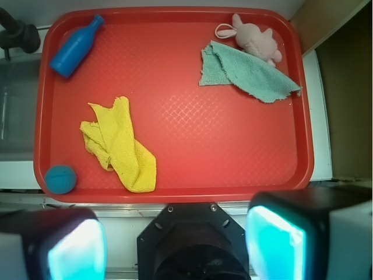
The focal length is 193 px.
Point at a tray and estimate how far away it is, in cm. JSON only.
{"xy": [192, 146], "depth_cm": 29.5}
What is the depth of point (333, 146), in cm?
29.8
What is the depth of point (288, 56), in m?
0.31
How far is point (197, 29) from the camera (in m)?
0.31
